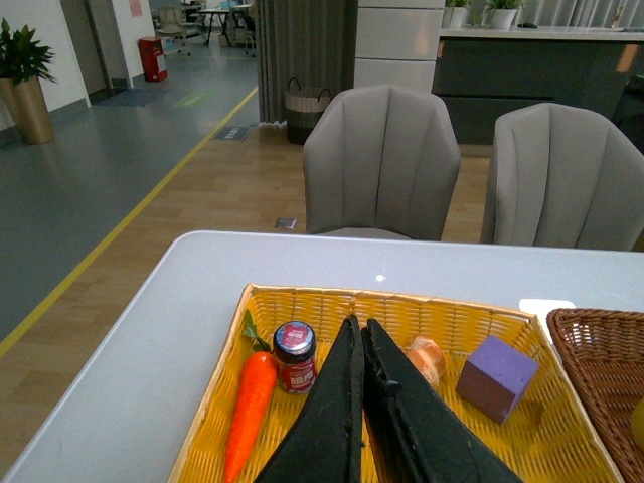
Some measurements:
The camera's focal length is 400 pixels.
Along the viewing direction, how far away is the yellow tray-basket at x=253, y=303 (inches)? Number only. 20.6
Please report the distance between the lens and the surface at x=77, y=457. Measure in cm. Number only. 41.9
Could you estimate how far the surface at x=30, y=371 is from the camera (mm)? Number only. 1407
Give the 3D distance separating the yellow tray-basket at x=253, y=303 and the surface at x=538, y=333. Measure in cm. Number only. 35.8
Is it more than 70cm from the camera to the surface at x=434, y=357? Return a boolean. false
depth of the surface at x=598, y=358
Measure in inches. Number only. 20.0
